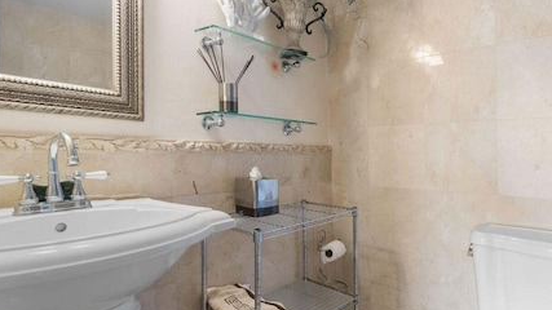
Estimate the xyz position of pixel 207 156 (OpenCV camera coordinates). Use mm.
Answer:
(-246, 5, 1347)

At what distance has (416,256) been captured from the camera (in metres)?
1.50

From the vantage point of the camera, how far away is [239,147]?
4.68 feet

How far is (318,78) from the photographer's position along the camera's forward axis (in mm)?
1794

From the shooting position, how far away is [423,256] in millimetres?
1482

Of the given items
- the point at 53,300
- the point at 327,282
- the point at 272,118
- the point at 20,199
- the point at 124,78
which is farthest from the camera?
the point at 327,282

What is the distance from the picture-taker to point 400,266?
5.16 ft

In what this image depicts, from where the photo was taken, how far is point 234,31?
132 centimetres

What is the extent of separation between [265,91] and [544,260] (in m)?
1.22

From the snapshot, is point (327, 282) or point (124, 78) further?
point (327, 282)

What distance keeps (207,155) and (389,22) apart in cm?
103

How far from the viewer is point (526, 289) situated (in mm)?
1020

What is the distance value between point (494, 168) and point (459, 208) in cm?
22

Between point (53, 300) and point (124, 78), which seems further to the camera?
point (124, 78)

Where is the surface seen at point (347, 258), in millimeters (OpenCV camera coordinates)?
(384, 548, 1808)

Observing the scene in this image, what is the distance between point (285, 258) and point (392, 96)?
2.98 ft

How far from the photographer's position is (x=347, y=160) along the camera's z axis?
1764 mm

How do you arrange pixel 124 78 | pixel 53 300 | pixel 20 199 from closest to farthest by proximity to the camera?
1. pixel 53 300
2. pixel 20 199
3. pixel 124 78

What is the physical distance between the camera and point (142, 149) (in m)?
1.19

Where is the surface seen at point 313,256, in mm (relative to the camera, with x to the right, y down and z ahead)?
(196, 502, 1723)

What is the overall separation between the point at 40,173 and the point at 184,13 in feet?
2.27

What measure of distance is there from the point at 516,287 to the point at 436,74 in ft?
2.86

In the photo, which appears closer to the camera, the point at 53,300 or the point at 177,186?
the point at 53,300
